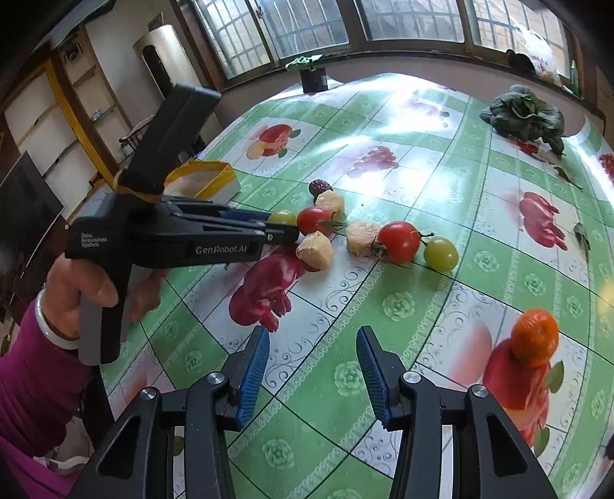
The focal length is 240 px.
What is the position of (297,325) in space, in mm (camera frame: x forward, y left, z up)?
(165, 8, -37)

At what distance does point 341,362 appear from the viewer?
0.14 metres

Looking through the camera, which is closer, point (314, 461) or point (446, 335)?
point (314, 461)

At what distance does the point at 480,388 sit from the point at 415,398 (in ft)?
0.09

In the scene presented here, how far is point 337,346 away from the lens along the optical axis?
0.15 m

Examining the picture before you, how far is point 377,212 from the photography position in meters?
0.21

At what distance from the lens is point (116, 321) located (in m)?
0.12

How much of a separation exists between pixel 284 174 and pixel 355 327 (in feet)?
0.77

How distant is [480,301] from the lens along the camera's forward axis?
0.437ft

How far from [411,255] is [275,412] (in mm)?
140

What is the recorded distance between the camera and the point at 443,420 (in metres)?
0.06

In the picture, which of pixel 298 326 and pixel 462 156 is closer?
pixel 298 326

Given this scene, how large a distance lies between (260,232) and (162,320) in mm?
153

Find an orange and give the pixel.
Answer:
[535, 337]

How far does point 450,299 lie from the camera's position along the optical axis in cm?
14.2

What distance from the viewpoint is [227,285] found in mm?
208

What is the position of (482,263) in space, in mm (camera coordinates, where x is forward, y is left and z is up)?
(148, -135, 7)
